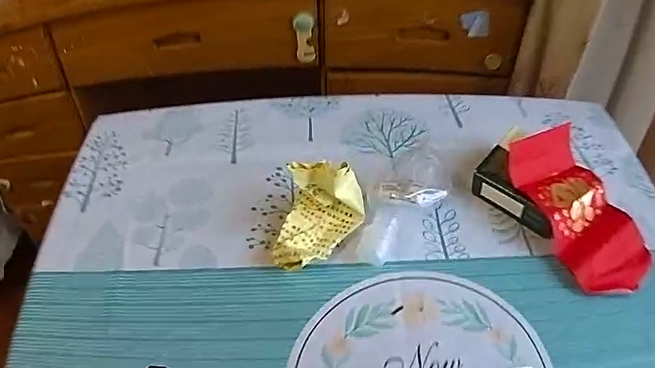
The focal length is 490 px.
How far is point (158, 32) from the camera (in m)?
0.731
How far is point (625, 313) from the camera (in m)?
0.376
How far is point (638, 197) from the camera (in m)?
0.463
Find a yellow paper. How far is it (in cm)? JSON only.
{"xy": [328, 207], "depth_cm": 41.1}
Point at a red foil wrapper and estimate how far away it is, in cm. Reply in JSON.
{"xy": [599, 242], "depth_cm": 39.2}
